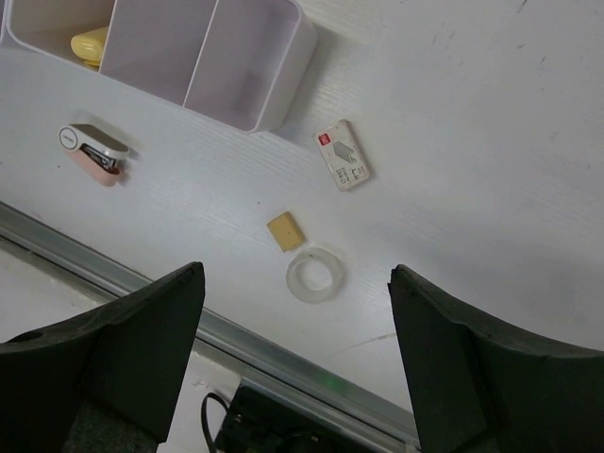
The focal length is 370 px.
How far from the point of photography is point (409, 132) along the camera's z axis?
1.032 ft

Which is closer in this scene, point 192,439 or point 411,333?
point 411,333

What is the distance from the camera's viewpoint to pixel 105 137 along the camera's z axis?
1.201ft

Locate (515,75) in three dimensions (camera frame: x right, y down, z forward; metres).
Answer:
(0.161, -0.116, 0.287)

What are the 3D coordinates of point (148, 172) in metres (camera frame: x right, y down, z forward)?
(-0.165, -0.053, 0.376)

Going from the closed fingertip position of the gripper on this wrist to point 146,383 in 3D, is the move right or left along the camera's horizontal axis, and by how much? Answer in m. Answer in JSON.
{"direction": "left", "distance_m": 0.038}

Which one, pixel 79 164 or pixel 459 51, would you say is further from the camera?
pixel 79 164

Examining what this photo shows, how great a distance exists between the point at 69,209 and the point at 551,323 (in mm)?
505

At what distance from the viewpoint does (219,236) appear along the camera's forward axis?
1.242 feet

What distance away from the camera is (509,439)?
0.065 meters

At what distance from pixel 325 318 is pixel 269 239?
0.099 meters

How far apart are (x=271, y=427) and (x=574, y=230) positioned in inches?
14.42

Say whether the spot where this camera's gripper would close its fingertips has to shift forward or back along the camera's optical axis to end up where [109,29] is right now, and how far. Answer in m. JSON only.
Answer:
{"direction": "forward", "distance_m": 0.078}

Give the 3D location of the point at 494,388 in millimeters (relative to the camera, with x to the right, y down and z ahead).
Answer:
(32, 29, 64)

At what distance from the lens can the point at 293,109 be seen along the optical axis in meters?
0.330

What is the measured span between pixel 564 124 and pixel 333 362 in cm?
30.3

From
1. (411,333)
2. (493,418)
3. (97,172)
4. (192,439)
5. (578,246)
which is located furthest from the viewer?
(192,439)

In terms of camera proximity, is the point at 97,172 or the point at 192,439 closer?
the point at 97,172

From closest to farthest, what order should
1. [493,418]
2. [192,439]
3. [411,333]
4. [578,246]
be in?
[493,418]
[411,333]
[578,246]
[192,439]

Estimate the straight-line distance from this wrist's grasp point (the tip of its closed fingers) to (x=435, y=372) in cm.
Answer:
6.9

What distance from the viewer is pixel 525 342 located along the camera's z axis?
0.239 ft

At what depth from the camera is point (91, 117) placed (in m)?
0.374

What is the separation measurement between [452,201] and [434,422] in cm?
25.4

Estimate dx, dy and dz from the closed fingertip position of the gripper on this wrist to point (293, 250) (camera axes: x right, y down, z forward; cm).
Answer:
(-1.0, 0.7, 21.5)

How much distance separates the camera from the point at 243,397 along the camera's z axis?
0.418m

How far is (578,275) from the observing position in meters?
0.316

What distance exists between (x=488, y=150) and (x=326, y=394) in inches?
11.82
